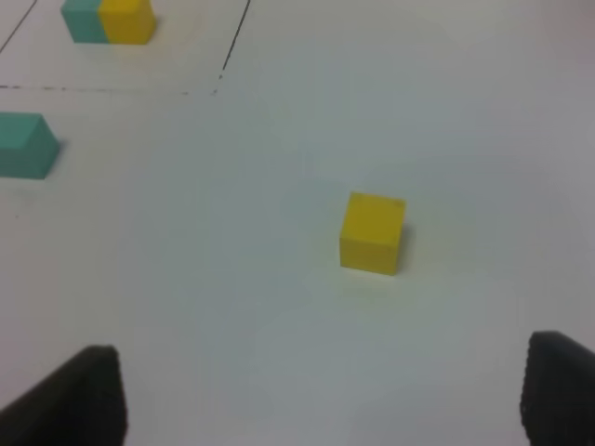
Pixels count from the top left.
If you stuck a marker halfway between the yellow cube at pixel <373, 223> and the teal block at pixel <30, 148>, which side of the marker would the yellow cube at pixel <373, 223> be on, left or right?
right
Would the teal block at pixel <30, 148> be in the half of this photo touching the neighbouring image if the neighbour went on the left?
yes
